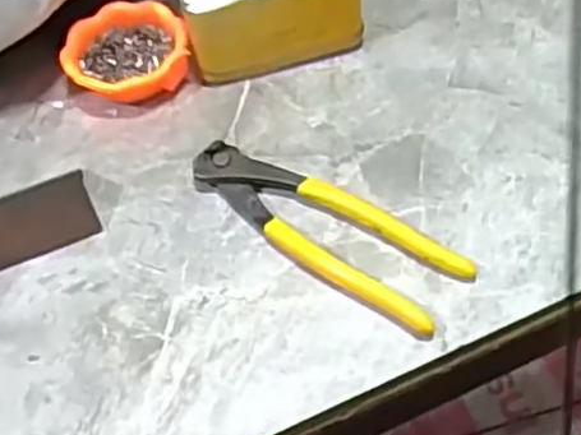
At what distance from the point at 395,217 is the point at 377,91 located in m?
0.10

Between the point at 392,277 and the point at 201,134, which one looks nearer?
the point at 392,277

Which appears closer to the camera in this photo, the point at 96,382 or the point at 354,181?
the point at 96,382

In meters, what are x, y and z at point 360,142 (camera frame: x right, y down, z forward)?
(0.042, -0.045, 0.488)

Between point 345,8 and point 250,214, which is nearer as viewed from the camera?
point 250,214

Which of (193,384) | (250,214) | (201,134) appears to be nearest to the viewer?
(193,384)

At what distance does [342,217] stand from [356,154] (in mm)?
45

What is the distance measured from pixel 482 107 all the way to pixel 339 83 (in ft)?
0.30

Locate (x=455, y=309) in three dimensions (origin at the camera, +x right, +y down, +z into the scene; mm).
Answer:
(83, 46, 416)

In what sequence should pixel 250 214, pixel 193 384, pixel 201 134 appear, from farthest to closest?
pixel 201 134, pixel 250 214, pixel 193 384

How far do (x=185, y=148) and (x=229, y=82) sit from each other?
0.200 ft

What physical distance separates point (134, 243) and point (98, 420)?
4.04 inches

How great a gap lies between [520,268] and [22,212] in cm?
27.3

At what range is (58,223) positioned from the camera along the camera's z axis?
0.47 metres

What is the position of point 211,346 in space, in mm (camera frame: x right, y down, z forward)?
(-40, 65, 418)

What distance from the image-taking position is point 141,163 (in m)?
0.49

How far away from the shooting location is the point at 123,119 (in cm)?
51.8

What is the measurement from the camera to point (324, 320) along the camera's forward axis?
42.2 centimetres

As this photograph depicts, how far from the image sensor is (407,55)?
1.741ft

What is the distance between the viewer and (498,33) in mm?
537

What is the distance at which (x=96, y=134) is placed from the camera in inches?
20.14

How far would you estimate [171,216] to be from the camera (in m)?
0.47

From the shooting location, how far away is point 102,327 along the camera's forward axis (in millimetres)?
432
